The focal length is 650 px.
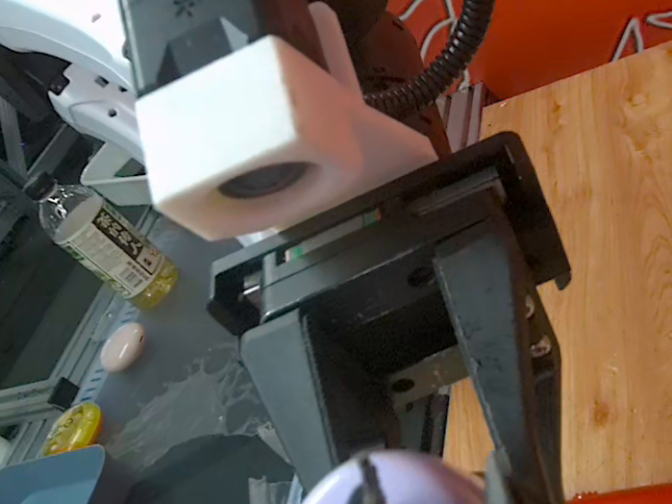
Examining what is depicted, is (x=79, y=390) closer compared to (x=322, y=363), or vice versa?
(x=322, y=363)

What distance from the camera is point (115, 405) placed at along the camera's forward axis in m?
0.77

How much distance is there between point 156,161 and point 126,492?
606 millimetres

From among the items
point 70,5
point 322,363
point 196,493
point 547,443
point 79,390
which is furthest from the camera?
point 79,390

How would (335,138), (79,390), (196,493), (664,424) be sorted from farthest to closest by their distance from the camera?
(79,390), (196,493), (664,424), (335,138)

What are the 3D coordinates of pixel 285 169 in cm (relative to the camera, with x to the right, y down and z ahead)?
(-1.0, -1.7, 13.6)

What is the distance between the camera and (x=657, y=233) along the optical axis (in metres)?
0.46

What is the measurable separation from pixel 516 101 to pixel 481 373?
561mm

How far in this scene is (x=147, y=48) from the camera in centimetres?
13.3

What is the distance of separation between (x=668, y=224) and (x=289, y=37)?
424mm

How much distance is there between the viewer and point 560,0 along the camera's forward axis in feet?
2.03

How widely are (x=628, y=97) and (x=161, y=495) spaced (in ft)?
1.78

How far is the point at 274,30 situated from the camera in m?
0.13

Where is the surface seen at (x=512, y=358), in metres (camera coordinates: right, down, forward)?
(0.042, 0.023, 0.152)

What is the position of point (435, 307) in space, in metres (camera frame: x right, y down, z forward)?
(0.029, 0.013, 0.181)

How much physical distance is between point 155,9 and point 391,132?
0.06 meters

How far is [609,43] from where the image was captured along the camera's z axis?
2.096ft

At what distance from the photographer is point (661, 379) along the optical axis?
1.323 feet

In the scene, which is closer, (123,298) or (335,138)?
(335,138)

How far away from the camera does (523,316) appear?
0.16 meters

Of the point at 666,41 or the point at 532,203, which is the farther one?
the point at 666,41

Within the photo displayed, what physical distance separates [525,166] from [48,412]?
791mm

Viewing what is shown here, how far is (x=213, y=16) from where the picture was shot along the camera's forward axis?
5.08 inches
